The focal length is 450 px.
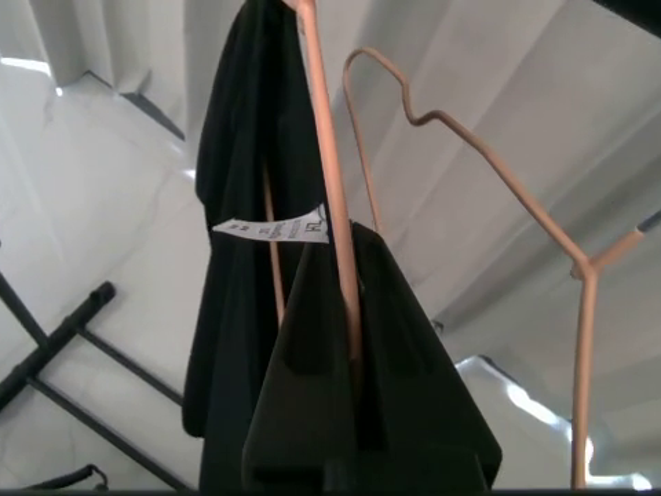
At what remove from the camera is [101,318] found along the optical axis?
1059 mm

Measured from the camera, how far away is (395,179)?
1076mm

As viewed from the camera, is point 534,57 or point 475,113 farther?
point 475,113

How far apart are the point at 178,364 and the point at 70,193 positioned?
22.89 inches

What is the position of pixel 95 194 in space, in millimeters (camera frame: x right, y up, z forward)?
(-667, 151, 1222)

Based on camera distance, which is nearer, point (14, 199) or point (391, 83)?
point (391, 83)

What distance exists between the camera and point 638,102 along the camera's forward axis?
0.658 metres

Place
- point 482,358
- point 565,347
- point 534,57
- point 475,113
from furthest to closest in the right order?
point 482,358 → point 565,347 → point 475,113 → point 534,57

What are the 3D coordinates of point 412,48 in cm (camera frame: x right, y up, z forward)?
(14.8, 36.4, 82.3)

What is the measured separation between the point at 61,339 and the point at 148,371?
20.9 centimetres

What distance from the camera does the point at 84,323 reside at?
1033 millimetres

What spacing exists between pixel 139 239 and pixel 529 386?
1.143 meters

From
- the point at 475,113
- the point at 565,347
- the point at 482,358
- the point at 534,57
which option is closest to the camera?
the point at 534,57

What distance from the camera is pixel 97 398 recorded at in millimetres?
969

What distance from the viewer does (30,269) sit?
1069 mm

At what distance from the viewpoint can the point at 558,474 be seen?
3.916 feet

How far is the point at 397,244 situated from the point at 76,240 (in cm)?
85.8

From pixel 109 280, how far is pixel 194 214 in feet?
0.994

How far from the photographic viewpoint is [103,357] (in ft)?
3.332

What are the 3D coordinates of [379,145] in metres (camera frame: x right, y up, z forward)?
(0.109, 0.234, 1.025)

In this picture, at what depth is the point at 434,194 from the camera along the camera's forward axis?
3.409 feet

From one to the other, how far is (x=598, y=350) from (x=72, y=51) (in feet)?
5.417
